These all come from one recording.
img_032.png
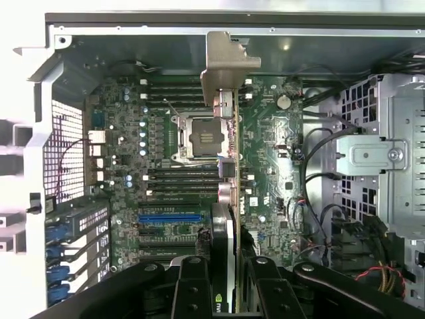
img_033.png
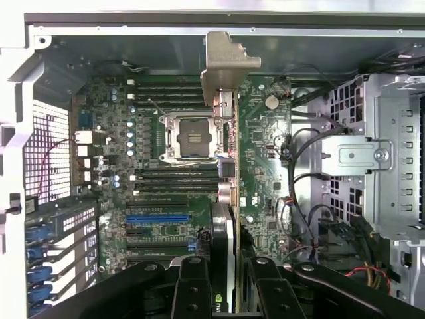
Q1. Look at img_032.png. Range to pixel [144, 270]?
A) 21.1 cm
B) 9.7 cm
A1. B)

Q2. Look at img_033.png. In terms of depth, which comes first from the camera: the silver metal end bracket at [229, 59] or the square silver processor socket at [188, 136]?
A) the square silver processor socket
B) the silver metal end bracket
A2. B)

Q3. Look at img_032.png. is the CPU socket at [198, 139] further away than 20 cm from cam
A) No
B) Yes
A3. B)

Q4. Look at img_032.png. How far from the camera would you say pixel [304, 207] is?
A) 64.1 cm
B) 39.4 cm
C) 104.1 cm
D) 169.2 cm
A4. B)

